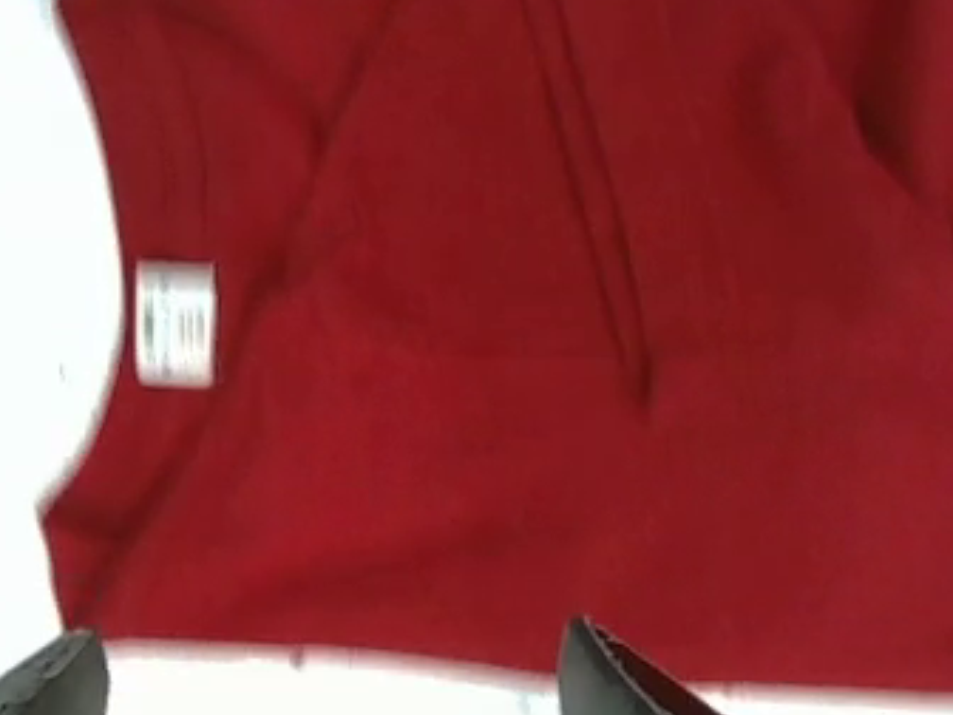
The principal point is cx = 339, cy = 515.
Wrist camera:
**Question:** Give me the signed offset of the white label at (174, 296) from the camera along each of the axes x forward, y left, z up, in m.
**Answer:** 0.305, 0.045, 0.060

